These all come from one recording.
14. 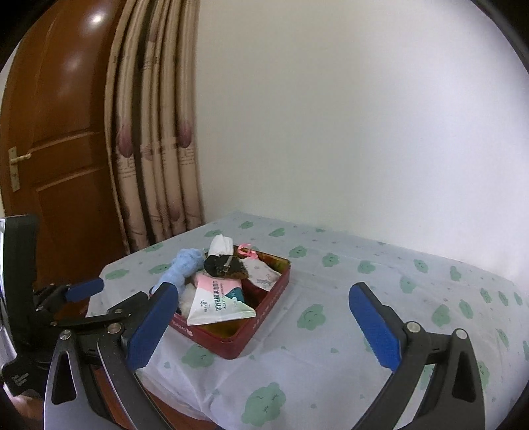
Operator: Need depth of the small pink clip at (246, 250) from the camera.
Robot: 0.426 m
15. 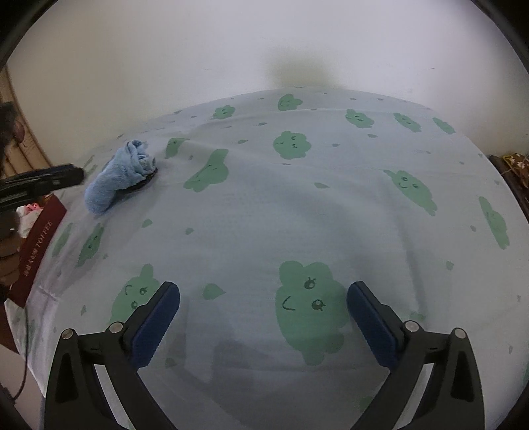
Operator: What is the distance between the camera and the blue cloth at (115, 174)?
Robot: 0.202 m
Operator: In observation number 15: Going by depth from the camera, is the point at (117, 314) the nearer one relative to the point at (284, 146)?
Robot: Yes
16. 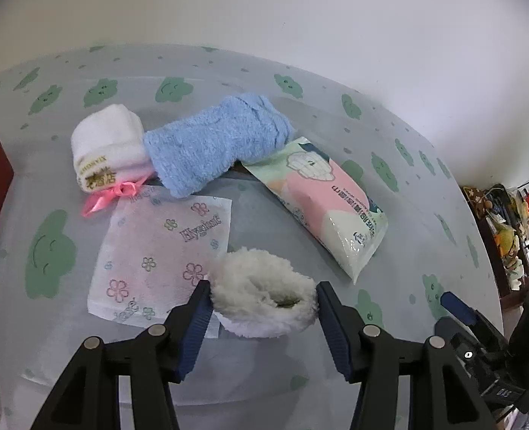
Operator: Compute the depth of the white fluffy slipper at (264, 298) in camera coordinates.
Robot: 0.110 m
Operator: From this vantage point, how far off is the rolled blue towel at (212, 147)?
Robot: 0.149 m
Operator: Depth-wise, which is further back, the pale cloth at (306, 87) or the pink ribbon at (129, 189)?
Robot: The pale cloth
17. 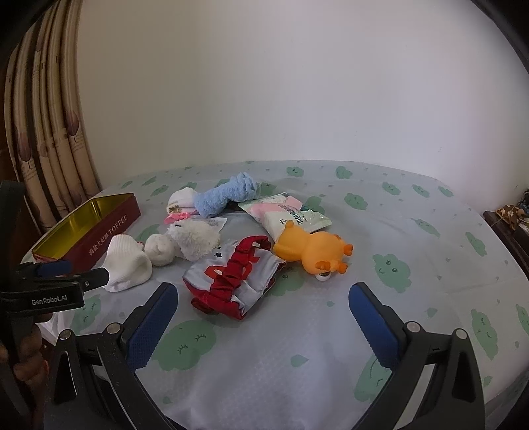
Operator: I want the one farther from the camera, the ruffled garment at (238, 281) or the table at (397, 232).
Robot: The table
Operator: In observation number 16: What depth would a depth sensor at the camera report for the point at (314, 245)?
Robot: 0.185 m
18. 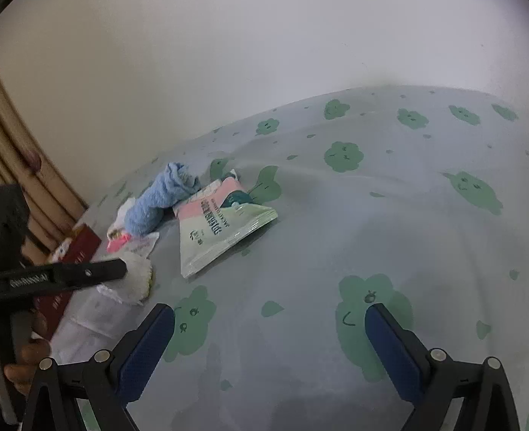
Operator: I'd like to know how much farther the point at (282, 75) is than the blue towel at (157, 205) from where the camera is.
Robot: 0.130 m
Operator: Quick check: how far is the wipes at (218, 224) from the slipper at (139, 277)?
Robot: 0.103 m
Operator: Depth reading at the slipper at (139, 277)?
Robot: 0.205 m
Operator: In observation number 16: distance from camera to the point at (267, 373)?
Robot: 0.121 m
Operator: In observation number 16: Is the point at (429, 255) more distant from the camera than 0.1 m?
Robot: Yes
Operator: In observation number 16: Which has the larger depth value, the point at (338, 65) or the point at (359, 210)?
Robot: The point at (338, 65)
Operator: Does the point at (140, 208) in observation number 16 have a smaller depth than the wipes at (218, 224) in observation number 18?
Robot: Yes
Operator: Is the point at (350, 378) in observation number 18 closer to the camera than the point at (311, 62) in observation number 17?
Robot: Yes
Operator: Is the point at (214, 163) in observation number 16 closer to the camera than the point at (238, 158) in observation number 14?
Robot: Yes
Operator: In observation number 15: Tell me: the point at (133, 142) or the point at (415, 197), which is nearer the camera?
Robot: The point at (415, 197)
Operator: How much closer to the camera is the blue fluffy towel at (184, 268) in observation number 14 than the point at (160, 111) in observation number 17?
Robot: 0.240 m
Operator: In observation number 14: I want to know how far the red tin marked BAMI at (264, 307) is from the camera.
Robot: 0.307 m
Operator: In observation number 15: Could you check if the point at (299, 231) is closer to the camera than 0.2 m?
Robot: Yes
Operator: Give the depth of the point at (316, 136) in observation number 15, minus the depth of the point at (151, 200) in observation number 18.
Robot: -0.037 m
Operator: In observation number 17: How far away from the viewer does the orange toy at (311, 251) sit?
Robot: 0.200 m
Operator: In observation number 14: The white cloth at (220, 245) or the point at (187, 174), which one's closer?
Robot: The white cloth at (220, 245)
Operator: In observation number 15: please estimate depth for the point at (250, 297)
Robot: 0.122 m
